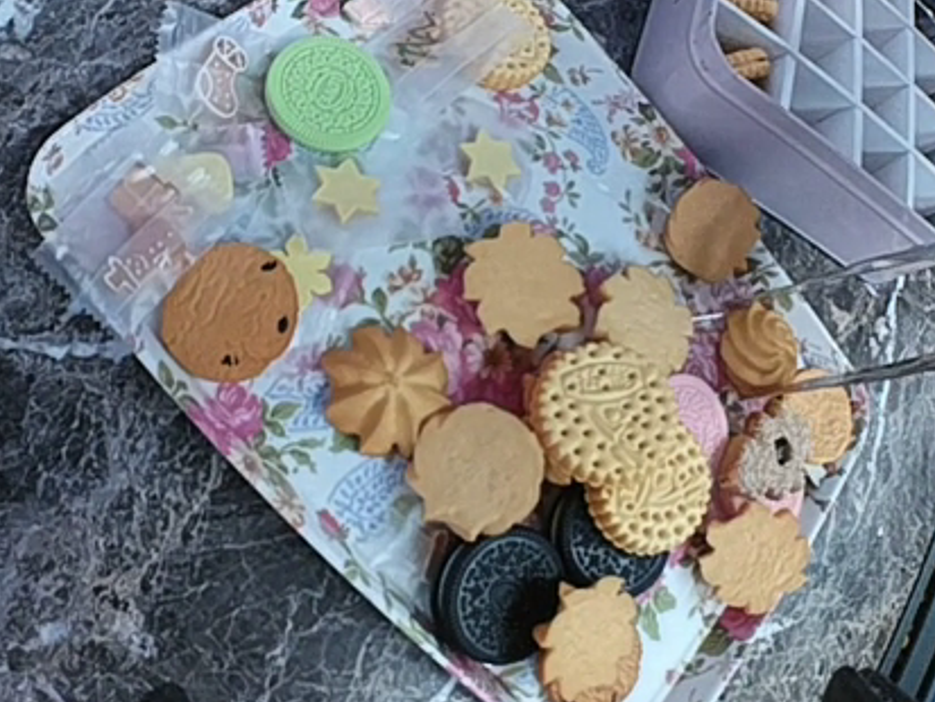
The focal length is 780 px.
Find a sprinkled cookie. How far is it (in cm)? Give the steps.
Location: (232, 313)
Edges: (182, 365), (281, 266)
Span in the image = √((281 − 182)² + (365 − 266)²) = 140 px
Actual span ≈ 4.3 cm
Depth = focal length × actual span / span in the image = 780 × 4.3 / 140 = 24.0 cm
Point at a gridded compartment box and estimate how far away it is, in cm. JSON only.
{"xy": [850, 143], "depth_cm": 31.5}
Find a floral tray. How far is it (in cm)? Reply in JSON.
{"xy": [603, 166], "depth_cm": 30.7}
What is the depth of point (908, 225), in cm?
31.8
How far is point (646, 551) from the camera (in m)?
0.249
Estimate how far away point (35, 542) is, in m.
0.192
